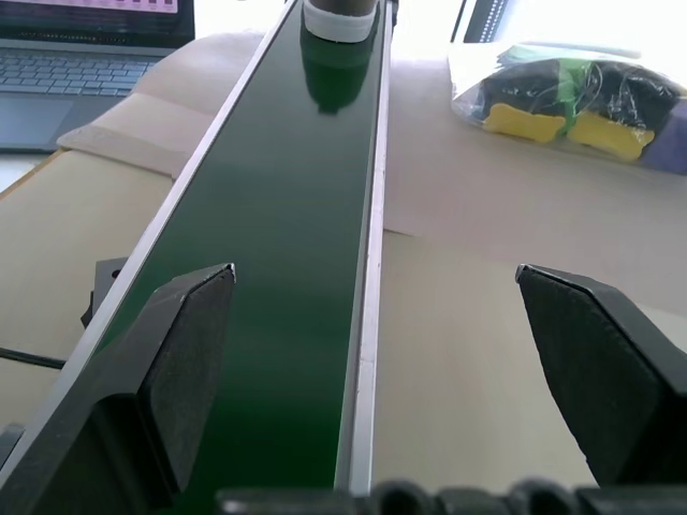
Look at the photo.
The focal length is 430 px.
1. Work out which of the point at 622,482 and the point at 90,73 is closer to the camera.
Going with the point at 622,482.
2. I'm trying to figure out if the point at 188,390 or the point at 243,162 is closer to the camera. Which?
The nearer one is the point at 188,390.
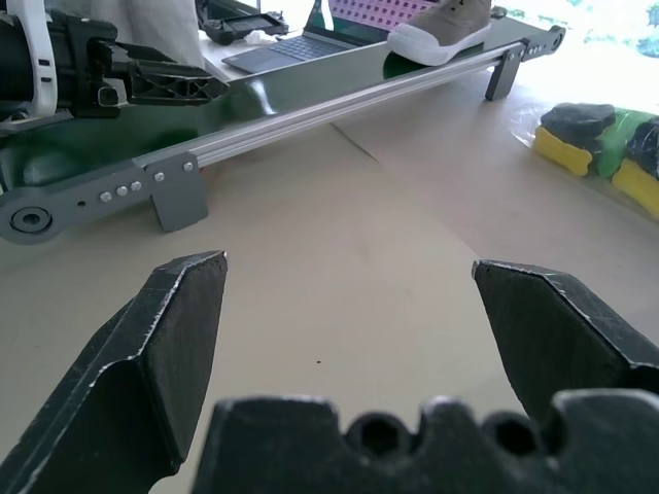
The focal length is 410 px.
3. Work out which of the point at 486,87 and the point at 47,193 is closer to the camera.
Going with the point at 47,193.
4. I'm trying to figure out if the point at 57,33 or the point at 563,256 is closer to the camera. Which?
The nearer one is the point at 57,33.
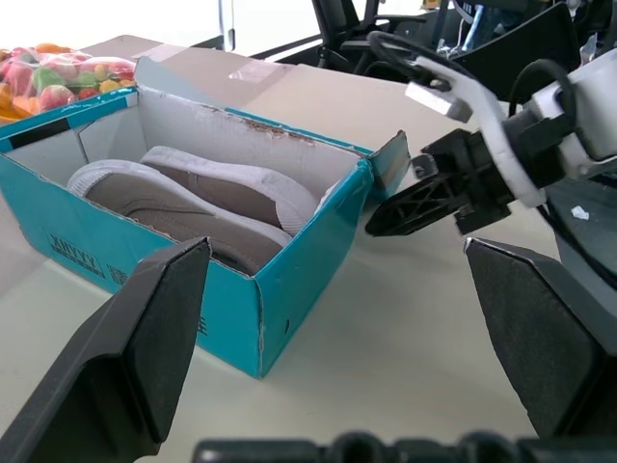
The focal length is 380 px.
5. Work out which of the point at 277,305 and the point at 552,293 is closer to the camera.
Going with the point at 552,293.
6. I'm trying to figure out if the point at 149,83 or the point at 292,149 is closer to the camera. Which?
The nearer one is the point at 292,149.
